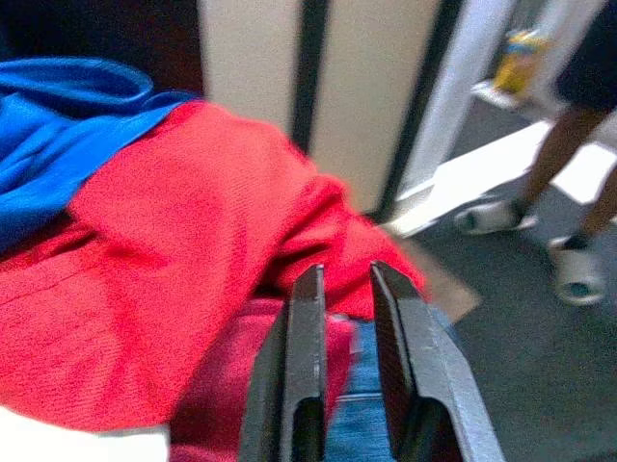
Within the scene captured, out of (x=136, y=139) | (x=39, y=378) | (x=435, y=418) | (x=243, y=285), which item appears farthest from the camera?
(x=136, y=139)

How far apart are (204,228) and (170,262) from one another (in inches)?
0.77

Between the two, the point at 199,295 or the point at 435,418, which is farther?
the point at 199,295

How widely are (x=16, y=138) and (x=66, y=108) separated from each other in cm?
4.7

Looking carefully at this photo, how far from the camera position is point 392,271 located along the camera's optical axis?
3.90 inches

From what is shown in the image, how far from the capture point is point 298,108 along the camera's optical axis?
76.8cm

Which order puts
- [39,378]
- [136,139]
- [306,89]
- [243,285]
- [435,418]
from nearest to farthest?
[435,418]
[39,378]
[243,285]
[136,139]
[306,89]

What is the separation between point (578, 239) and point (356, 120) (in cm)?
71.3

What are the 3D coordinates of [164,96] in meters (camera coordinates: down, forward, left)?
(-0.090, 0.271, 0.100)

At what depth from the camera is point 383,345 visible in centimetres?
8.6

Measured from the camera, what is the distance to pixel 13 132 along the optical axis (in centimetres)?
18.3

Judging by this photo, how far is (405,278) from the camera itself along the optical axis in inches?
3.76

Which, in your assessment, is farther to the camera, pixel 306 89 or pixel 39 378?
pixel 306 89

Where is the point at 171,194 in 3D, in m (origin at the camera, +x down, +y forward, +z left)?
(-0.013, 0.159, 0.056)

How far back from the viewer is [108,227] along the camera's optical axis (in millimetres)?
147

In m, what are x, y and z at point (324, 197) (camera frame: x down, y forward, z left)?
(-0.016, 0.226, -0.009)

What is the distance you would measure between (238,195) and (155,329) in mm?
68

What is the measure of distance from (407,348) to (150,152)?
5.68 inches

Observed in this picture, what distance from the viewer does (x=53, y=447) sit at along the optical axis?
108 millimetres

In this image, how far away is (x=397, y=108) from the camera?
36.54 inches

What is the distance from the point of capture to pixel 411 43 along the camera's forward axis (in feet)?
2.765

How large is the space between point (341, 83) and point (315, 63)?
0.300 feet
